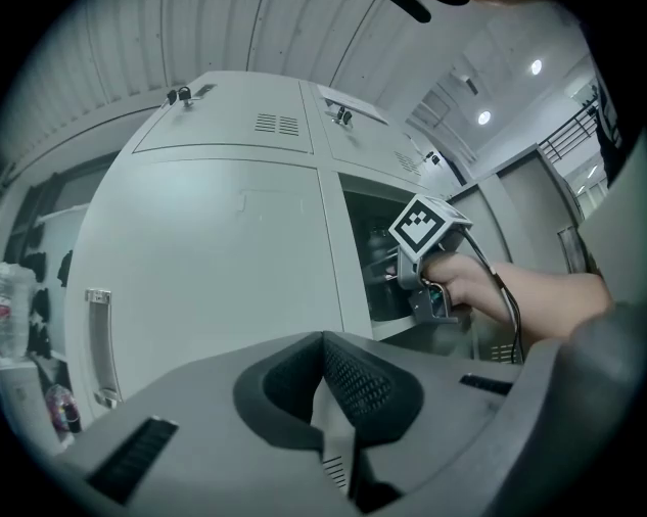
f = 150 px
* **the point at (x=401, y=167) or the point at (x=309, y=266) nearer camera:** the point at (x=309, y=266)
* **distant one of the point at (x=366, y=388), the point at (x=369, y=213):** the point at (x=369, y=213)
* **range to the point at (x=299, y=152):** 18.8 centimetres
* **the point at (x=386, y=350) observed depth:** 7.7 centimetres
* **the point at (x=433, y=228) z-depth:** 16.0 centimetres
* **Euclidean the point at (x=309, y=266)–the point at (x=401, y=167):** 31.0 centimetres
